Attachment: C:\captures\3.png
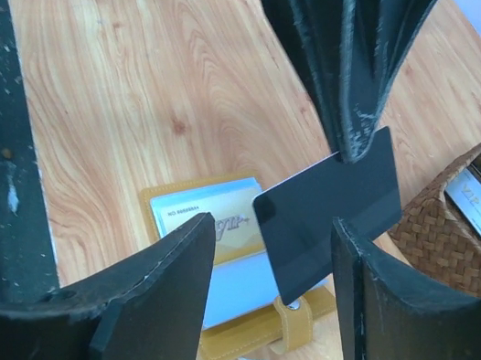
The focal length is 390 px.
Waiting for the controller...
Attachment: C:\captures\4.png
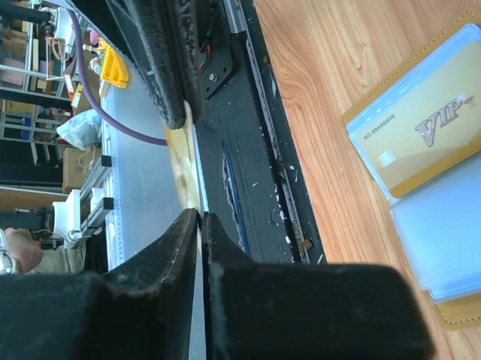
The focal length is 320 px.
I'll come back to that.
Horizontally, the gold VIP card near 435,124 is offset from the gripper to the right.
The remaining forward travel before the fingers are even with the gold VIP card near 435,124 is 7 centimetres.
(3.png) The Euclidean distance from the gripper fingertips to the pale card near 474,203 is 38 centimetres.
